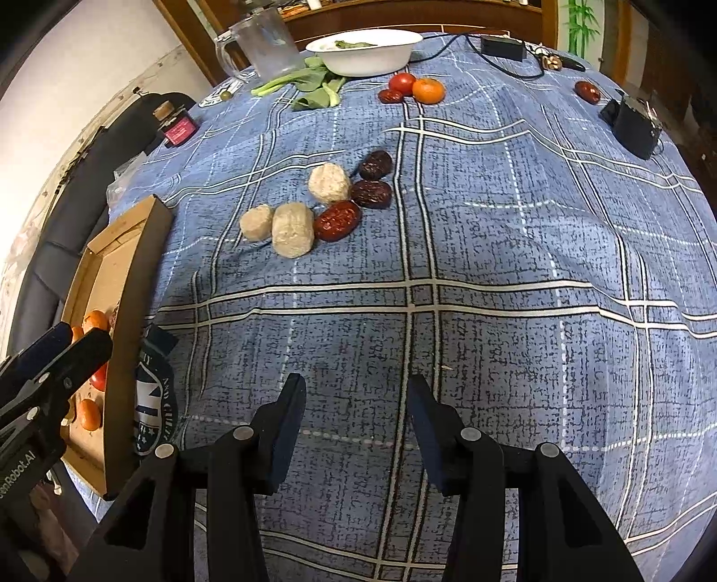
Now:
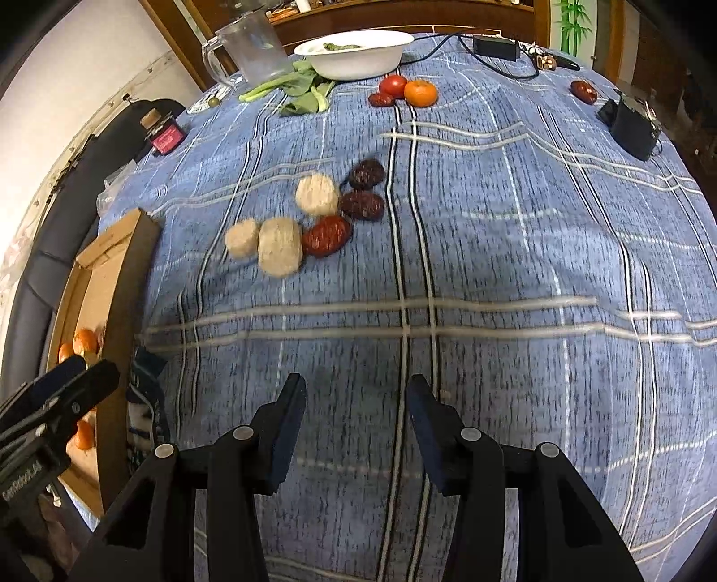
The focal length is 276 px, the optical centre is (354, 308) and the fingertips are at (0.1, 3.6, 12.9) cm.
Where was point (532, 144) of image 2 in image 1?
[533, 140]
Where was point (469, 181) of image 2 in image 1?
[472, 173]
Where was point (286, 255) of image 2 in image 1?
[299, 238]
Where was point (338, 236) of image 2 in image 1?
[348, 221]
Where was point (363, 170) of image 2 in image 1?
[373, 162]
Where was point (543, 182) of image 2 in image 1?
[542, 175]
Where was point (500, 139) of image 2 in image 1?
[503, 135]
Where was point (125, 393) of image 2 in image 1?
[133, 371]
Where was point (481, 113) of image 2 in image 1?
[485, 111]
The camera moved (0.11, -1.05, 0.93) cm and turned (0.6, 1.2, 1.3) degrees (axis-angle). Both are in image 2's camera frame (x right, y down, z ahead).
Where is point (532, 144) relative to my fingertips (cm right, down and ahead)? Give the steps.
Match in image 1: (533, 140)
Lens distortion: too large to triangulate
Depth ≈ 14.2 cm
Right of the camera ≈ 12.9 cm
Down from the camera ≈ -11.9 cm
From the fingertips = (right, down, depth) - fingertips = (12.9, -11.9, 14.2) - (0.1, 3.6, 12.9) = (12.8, -15.5, 1.3) cm
Is that point where the fingertips would close? no
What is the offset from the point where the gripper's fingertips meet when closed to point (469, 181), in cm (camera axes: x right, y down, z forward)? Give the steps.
Match in image 1: (472, 173)
Lens distortion: too large to triangulate
Depth ≈ 16.4 cm
Right of the camera ≈ 8.0 cm
Down from the camera ≈ -8.8 cm
From the fingertips = (right, down, depth) - fingertips = (8.0, -8.8, 16.4) - (0.1, 3.6, 12.9) = (7.9, -12.4, 3.5) cm
Is that point where the fingertips would close? no
